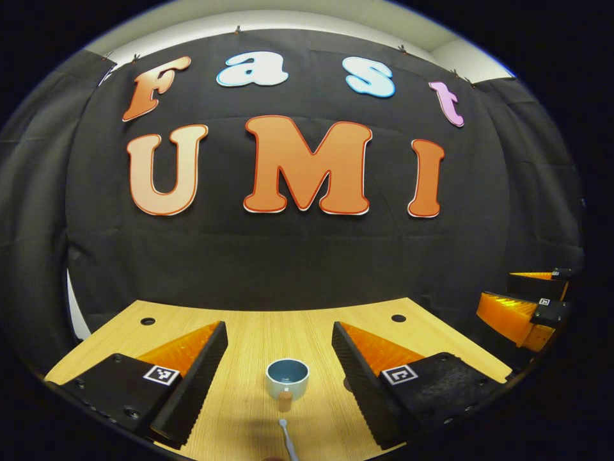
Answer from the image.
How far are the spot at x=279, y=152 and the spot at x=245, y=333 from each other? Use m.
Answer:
Roughly 0.617 m
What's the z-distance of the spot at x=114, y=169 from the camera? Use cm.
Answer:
Roughly 44.7 cm
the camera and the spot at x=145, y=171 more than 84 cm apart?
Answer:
No
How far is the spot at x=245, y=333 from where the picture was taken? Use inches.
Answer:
Roughly 20.9 in
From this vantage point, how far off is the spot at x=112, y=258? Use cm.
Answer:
Roughly 49.6 cm
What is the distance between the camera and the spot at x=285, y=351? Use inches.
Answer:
Roughly 18.2 in
